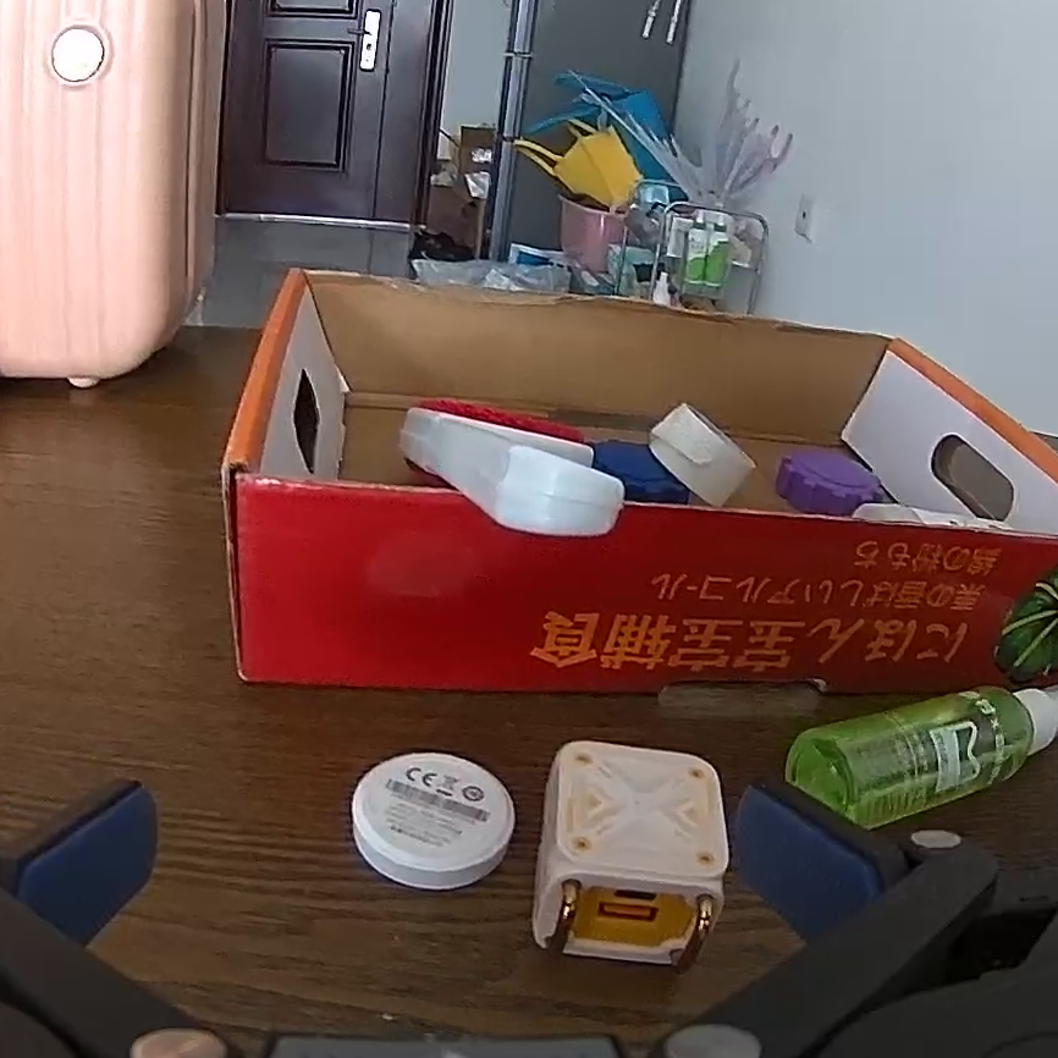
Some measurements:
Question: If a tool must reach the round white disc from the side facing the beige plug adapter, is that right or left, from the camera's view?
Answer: right

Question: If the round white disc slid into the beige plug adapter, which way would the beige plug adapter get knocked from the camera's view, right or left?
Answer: right

